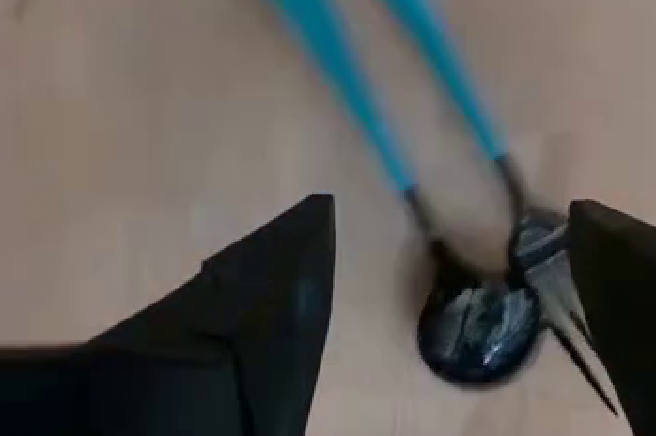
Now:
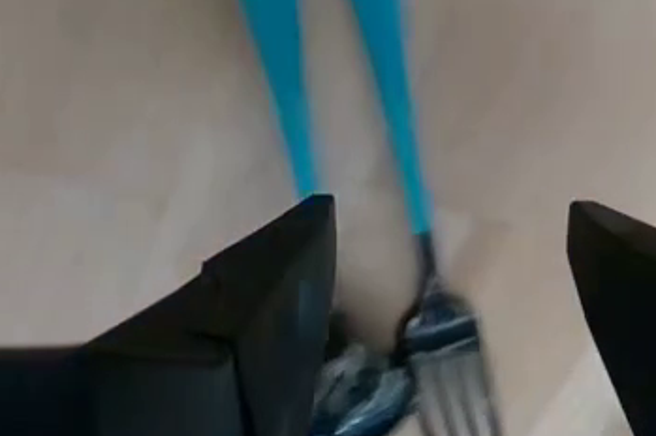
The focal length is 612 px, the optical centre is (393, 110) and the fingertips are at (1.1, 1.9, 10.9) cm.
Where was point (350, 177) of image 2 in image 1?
[420, 126]
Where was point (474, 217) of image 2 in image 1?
[543, 135]
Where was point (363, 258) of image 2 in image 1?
[457, 197]
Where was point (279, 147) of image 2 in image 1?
[349, 116]
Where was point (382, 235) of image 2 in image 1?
[467, 173]
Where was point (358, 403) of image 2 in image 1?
[491, 329]
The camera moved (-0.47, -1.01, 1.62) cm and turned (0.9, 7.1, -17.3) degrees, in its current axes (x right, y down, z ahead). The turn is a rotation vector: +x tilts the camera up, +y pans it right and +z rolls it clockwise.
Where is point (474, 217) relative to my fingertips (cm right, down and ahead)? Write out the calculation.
Match in image 1: (543, 135)
Lens distortion: small
Without the rotation = (543, 135) rotated by (-0.9, -7.1, 17.3) degrees = (451, 175)
Shift in y = 175 - 217 = -42 px
Pixels from centre = 175 - 110 = 65 px
Depth = (focal length × move down - pixels from centre × move ahead) / shift = (612 × (-1.01) - 65 × 1.62) / (-42) = (-618.12 - 105.3) / (-42) = -723.42 / (-42) = 17.2 cm
Right of the camera = (x - centre x) × depth / focal length = (474 - 393) × 17.2 / 612 = 2.3 cm
Down from the camera = (y - centre y) × depth / focal length = (217 - 110) × 17.2 / 612 = 3.0 cm
Offset = (right, down, depth) - fingertips = (2.3, 3.0, 17.2) - (1.1, 1.9, 10.9) = (1.2, 1.1, 6.3) cm
Would closing now pinch that exact spot? no
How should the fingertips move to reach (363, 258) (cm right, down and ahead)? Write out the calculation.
Match in image 1: (457, 197)
Lens distortion: small
Without the rotation = (457, 197) rotated by (-0.9, -7.1, 17.3) degrees = (352, 210)
Shift in y = 210 - 258 = -48 px
Pixels from centre = 210 - 110 = 100 px
Depth = (focal length × move down - pixels from centre × move ahead) / shift = (612 × (-1.01) - 100 × 1.62) / (-48) = (-618.12 - 162) / (-48) = -780.12 / (-48) = 16.3 cm
Right of the camera = (x - centre x) × depth / focal length = (363 - 393) × 16.3 / 612 = -0.8 cm
Down from the camera = (y - centre y) × depth / focal length = (258 - 110) × 16.3 / 612 = 3.9 cm
Offset = (right, down, depth) - fingertips = (-0.8, 3.9, 16.3) - (1.1, 1.9, 10.9) = (-1.9, 2.0, 5.4) cm
Would closing now pinch that exact spot? no
